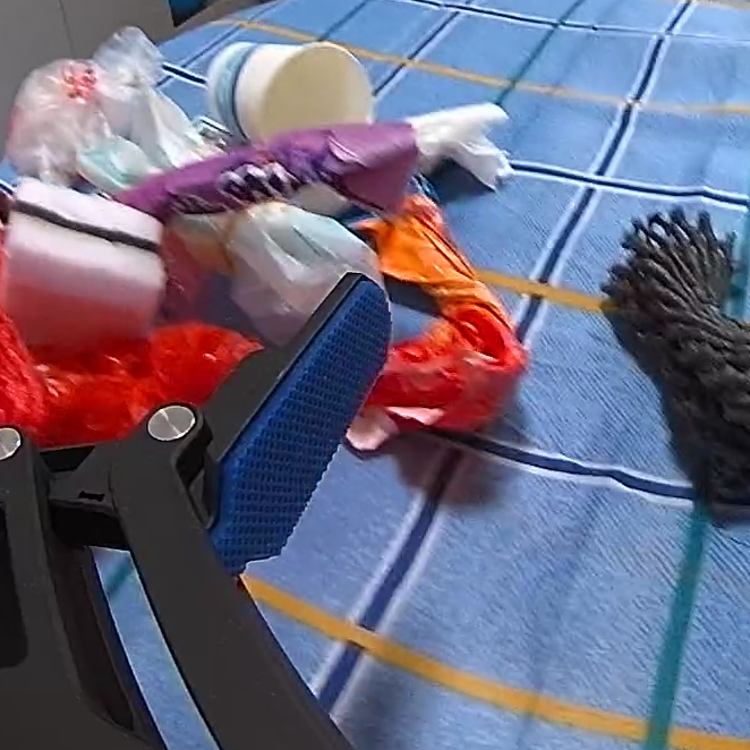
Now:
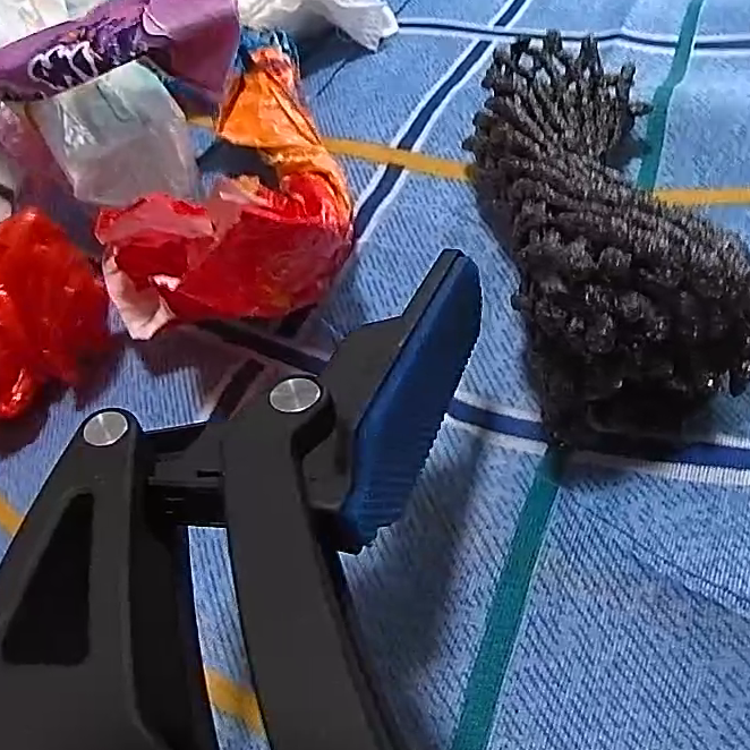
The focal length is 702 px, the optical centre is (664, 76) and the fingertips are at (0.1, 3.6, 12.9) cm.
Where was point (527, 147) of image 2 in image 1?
[673, 299]
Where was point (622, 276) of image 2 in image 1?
out of view
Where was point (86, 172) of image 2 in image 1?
[299, 295]
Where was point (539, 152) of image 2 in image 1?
[684, 303]
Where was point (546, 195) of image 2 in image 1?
[705, 338]
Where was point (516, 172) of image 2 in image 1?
[668, 318]
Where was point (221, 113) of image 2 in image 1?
[378, 250]
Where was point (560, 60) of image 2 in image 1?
[684, 229]
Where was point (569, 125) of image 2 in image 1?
[697, 281]
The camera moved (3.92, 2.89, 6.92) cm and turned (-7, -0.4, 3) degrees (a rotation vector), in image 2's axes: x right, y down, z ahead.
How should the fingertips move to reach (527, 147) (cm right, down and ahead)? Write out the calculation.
Same point in image 1: (673, 299)
Lens distortion: small
With the camera's turn undone = (673, 299) rotated by (7, 0.4, -3) degrees = (687, 207)
Parallax in x = 687 - 527 = 160 px
Pixels from centre = 687 - 664 = 23 px
Depth = (focal length × move right - pixels from centre × move ahead) / parallax = (702 × 3.92 - 23 × 6.92) / 160 = (2751.84 - 159.16) / 160 = 2592.68 / 160 = 16.2 cm
Right of the camera = (x - centre x) × depth / focal length = (527 - 664) × 16.2 / 702 = -3.2 cm
Down from the camera = (y - centre y) × depth / focal length = (147 - 76) × 16.2 / 702 = 1.6 cm
From the fingertips = (right, down, depth) - fingertips = (-3.2, 1.6, 16.2) - (0.1, 3.6, 12.9) = (-3.3, -2.0, 3.3) cm
Between the fingers? no
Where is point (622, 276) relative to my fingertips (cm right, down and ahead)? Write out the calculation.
Same point in image 1: out of view, so can't triangulate
Estimated depth ≈ 11.4 cm
Right of the camera ≈ -0.7 cm
Down from the camera ≈ 3.4 cm
From the fingertips = (right, down, depth) - fingertips = (-0.7, 3.4, 11.4) - (0.1, 3.6, 12.9) = (-0.8, -0.2, -1.5) cm
Between the fingers? yes
